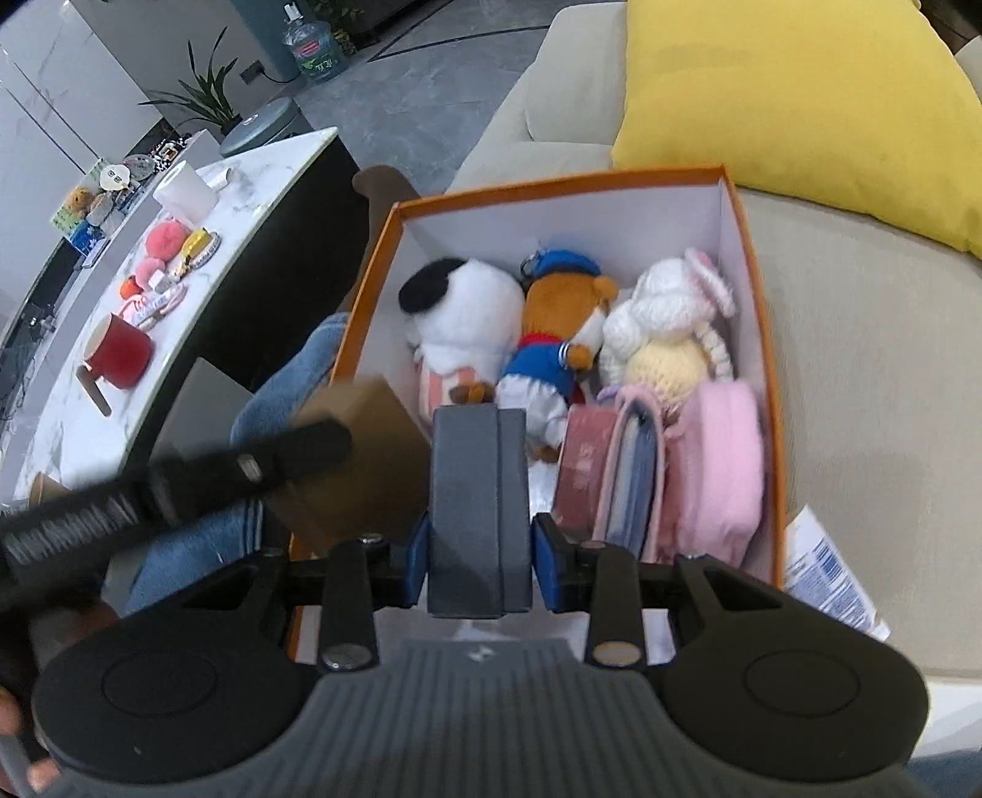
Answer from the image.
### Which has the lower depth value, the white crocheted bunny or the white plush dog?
white crocheted bunny

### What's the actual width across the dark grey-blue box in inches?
1.1

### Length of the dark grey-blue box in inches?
2.4

